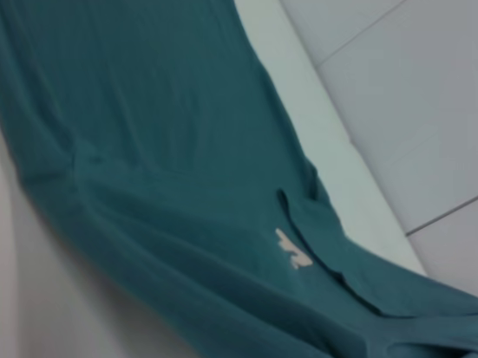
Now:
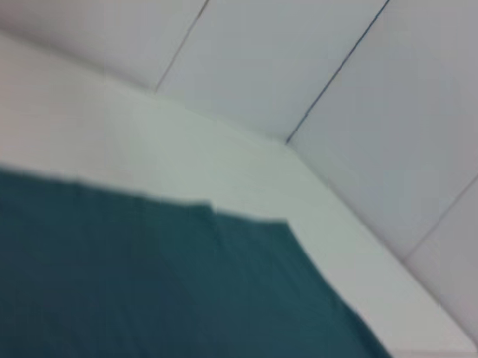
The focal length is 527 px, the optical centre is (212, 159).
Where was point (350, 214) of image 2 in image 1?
[286, 18]
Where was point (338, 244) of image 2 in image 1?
[269, 30]
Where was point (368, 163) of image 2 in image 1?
out of view
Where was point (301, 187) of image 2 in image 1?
out of view
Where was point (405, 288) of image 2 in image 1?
[312, 83]
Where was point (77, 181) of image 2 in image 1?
out of view
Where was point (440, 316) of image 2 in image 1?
[331, 111]
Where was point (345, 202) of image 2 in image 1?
[286, 8]
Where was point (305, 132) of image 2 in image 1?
out of view
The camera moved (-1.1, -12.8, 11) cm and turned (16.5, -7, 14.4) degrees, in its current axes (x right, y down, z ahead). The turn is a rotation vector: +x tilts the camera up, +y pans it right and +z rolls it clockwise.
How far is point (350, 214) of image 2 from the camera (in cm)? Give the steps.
In image 1: (286, 18)
Lens distortion: small
Corrected for the turn = (286, 18) rotated by (-16.5, 7, -14.4) degrees = (330, 149)
Disparity in y = 149 - 214 = -65 px
Pixels from centre = 149 - 159 = -10 px
Depth = (focal length * move down - pixels from centre * move ahead) / disparity = (527 * (-12.8) - (-10) * 11) / (-65) = (-6745.6 - (-110)) / (-65) = -6635.6 / (-65) = 102.1 cm
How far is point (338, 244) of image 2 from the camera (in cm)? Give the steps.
In image 1: (269, 30)
Lens distortion: small
Corrected for the turn = (269, 30) rotated by (-16.5, 7, -14.4) degrees = (317, 164)
Disparity in y = 164 - 244 = -80 px
Pixels from centre = 164 - 159 = 5 px
Depth = (focal length * move down - pixels from centre * move ahead) / disparity = (527 * (-12.8) - 5 * 11) / (-80) = (-6745.6 - 55) / (-80) = -6800.6 / (-80) = 85.0 cm
